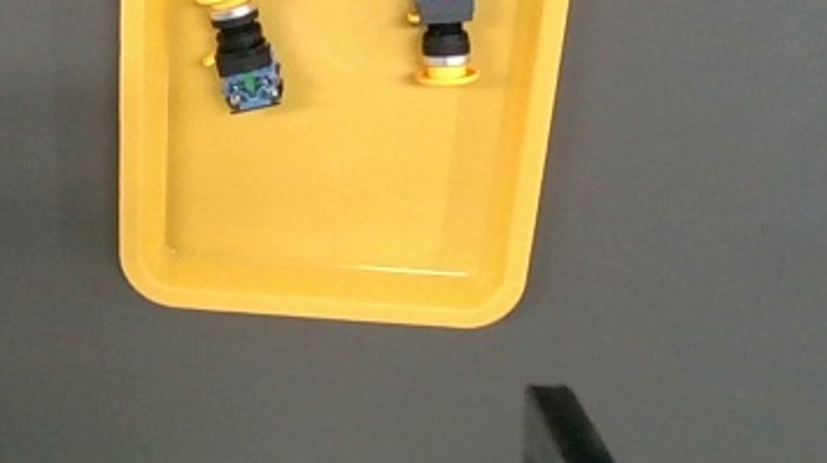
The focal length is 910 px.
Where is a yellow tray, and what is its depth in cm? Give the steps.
Pixel: (343, 217)
Edge pixels: (120, 37), (559, 71)
Apparent span = √((559 − 120)² + (71 − 37)²) = 440 px
Real span ≈ 26.5 cm
Distance = focal length × real span / apparent span = 910 × 26.5 / 440 = 54.8 cm
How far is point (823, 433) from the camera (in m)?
0.642
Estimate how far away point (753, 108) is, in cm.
57.3
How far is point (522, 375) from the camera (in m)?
0.635
